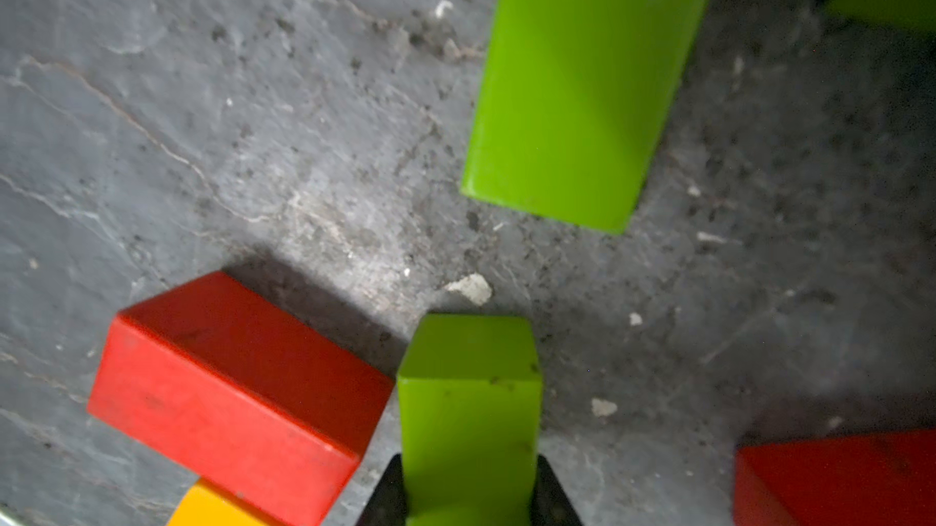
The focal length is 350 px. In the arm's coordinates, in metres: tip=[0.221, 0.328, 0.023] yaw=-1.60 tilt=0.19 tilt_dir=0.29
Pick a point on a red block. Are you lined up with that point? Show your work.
Red block: at (235, 392)
Spot straight below the gripper: (478, 470)
Error right in the picture ≈ -0.052 m
Error up in the picture ≈ 0.030 m
Picture right, in the arm's axes = (cos(yaw), sin(yaw)) = (cos(-1.60), sin(-1.60)) = (-0.029, -1.000)
Picture up, in the arm's axes = (-sin(yaw), cos(yaw)) = (1.000, -0.029)
Move = error right × picture right + error up × picture up = -0.052 × (-0.029, -1.000) + 0.030 × (1.000, -0.029) = (0.032, 0.051) m
Goal = tip + move = (0.221, 0.328) + (0.032, 0.051) = (0.253, 0.379) m
Distance to move = √(0.032² + 0.051²) = 0.060 m
Lined up (within 0.02 m)? 0.060 ≥ 0.02, so no
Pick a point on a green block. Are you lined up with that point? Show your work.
Green block: at (468, 386)
Spot straight below the gripper: (478, 470)
Error right in the picture ≈ -0.001 m
Error up in the picture ≈ 0.034 m
Picture right, in the arm's axes = (cos(yaw), sin(yaw)) = (cos(-1.60), sin(-1.60)) = (-0.029, -1.000)
Picture up, in the arm's axes = (-sin(yaw), cos(yaw)) = (1.000, -0.029)
Move = error right × picture right + error up × picture up = -0.001 × (-0.029, -1.000) + 0.034 × (1.000, -0.029) = (0.034, 0.000) m
Goal = tip + move = (0.221, 0.328) + (0.034, 0.000) = (0.255, 0.328) m
Distance to move = √(0.034² + 0.000²) = 0.034 m
Lined up (within 0.02 m)? 0.034 ≥ 0.02, so no
